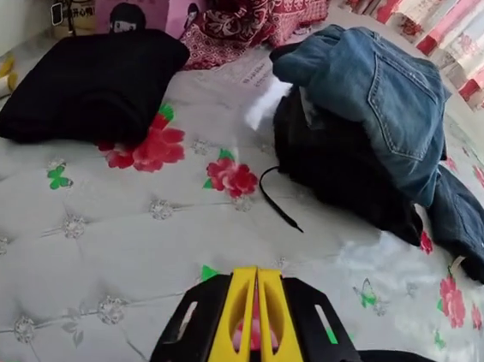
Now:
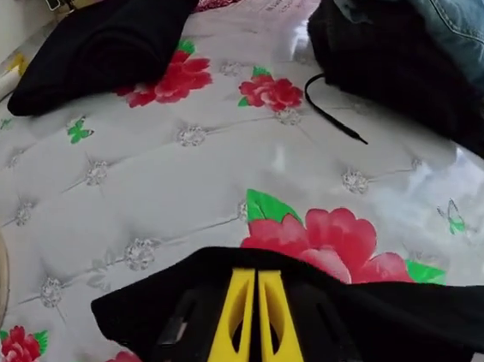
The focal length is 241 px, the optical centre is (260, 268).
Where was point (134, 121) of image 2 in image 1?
[111, 182]
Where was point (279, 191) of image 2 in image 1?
[227, 270]
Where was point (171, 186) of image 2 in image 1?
[140, 255]
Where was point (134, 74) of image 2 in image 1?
[118, 135]
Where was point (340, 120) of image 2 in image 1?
[284, 209]
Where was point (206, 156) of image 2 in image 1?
[171, 232]
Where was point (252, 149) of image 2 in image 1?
[209, 231]
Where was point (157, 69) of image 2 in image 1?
[138, 136]
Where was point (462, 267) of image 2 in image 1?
[369, 333]
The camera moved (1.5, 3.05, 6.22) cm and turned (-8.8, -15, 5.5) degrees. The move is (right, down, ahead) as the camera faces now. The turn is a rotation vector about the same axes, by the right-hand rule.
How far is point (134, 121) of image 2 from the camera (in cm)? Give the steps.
Match in image 1: (111, 182)
Lens distortion: too large to triangulate
Estimated depth ~ 21.7 cm
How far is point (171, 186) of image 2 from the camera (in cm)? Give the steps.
Match in image 1: (140, 255)
Lens distortion: too large to triangulate
Estimated depth ~ 20.6 cm
